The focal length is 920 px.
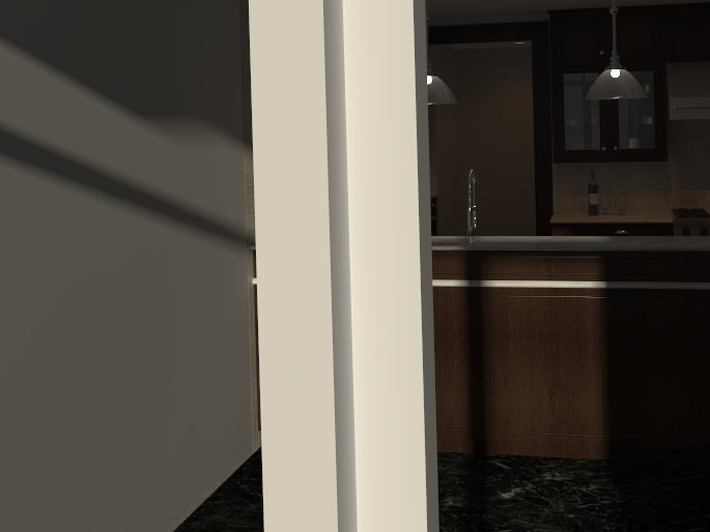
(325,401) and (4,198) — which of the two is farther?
(4,198)

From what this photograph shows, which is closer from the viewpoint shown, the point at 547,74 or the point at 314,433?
the point at 314,433

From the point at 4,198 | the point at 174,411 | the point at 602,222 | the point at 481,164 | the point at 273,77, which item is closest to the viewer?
the point at 273,77

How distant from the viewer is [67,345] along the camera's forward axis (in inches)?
130

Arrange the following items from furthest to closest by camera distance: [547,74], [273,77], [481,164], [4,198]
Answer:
[481,164]
[547,74]
[4,198]
[273,77]

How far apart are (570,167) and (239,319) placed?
12.7 feet

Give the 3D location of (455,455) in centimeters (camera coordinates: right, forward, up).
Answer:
(52, 485, -96)

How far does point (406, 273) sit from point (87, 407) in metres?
2.87

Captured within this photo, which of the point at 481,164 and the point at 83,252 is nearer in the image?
the point at 83,252

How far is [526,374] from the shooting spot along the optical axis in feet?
15.3

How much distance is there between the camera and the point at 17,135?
2.97 meters

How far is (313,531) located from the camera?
798 mm

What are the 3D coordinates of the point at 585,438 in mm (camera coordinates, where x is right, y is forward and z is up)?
(1138, 4623, -845)

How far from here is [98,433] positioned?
11.6ft

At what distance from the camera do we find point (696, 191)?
24.3 ft

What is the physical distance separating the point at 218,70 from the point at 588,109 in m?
3.81

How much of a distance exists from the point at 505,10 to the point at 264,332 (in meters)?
6.83

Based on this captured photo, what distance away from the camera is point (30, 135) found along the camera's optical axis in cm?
303

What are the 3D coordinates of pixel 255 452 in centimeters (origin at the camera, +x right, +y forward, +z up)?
(-51, 503, -97)

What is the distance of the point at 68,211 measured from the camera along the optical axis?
10.7 feet

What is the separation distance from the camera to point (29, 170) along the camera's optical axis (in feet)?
9.97

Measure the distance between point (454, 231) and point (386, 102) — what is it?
10.3 m

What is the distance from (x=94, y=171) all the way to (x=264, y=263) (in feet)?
9.21
